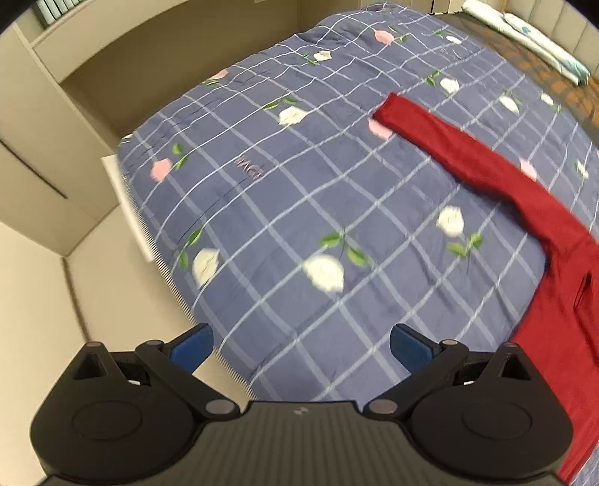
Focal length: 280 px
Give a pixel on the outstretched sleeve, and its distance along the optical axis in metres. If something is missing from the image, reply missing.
(x=449, y=149), 0.399 metres
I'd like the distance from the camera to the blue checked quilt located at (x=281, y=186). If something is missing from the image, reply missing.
0.389 metres
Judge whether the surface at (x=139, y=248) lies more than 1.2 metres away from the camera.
no
